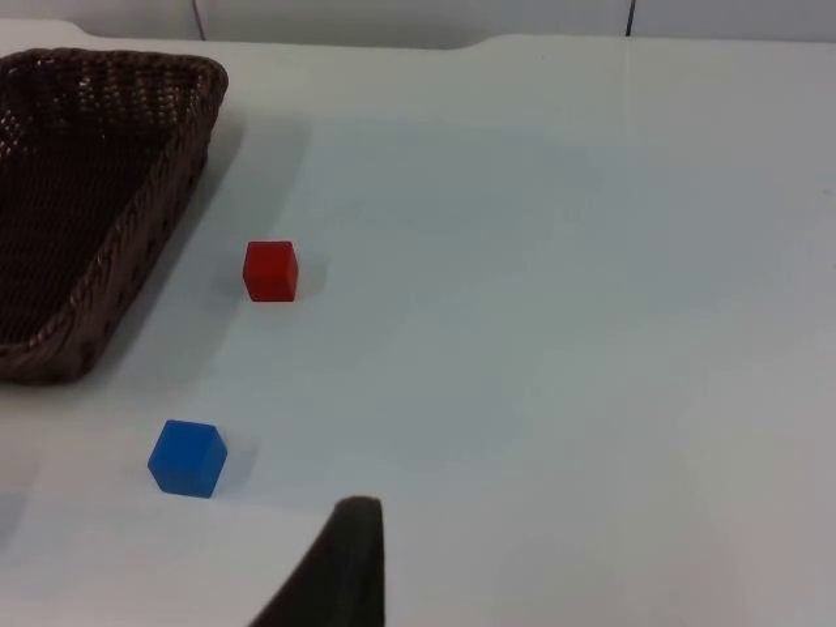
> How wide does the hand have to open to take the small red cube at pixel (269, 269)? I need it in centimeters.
3.7 cm
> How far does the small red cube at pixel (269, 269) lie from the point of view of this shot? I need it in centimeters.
51.5 cm
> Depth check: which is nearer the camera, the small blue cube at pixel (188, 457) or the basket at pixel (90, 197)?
the small blue cube
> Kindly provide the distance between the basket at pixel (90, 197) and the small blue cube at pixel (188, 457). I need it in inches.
10.5 in
